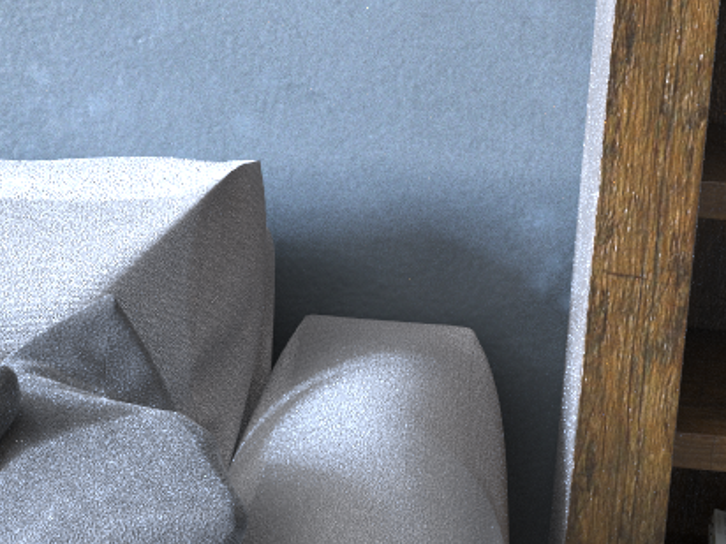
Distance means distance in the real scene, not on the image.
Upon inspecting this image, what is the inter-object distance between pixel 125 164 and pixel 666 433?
0.60m

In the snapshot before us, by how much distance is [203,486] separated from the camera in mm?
1107

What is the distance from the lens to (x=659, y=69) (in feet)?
4.25

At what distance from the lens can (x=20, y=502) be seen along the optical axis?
1.17 metres

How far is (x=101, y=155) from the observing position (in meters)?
1.81

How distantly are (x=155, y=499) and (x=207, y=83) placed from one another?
2.53 ft

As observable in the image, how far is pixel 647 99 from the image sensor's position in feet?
4.28

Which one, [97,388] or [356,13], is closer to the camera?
[97,388]

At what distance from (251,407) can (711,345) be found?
509 millimetres

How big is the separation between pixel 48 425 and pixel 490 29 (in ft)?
2.41

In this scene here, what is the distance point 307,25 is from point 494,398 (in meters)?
0.46

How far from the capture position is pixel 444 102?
5.75ft

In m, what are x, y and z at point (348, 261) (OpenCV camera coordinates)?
(-0.02, -0.01, 1.81)

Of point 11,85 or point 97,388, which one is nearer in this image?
point 97,388

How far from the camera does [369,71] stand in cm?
175

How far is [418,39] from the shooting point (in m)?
1.74

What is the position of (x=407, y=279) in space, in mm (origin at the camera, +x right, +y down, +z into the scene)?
(52, 8, 1807)

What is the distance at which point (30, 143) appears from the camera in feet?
5.96

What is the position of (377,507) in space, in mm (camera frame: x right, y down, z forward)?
(12, 185, 1249)

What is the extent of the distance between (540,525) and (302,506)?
661mm

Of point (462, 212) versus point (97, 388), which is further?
point (462, 212)
